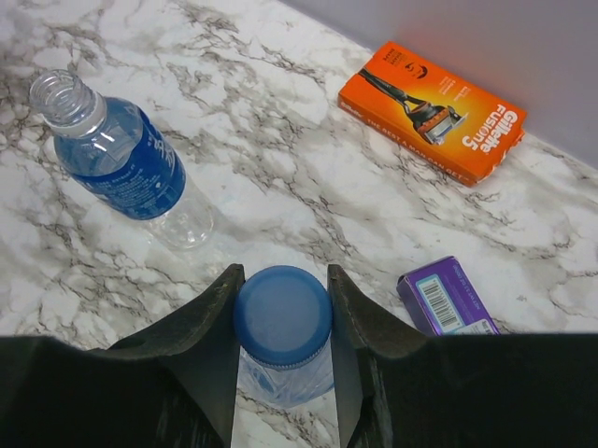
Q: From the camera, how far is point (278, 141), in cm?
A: 41.3 cm
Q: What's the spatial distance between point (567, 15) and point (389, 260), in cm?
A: 25.1 cm
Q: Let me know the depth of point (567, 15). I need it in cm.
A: 29.5 cm
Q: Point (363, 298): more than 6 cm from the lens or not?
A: Yes
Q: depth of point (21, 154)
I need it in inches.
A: 16.8 in
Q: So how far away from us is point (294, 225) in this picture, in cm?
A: 37.5 cm
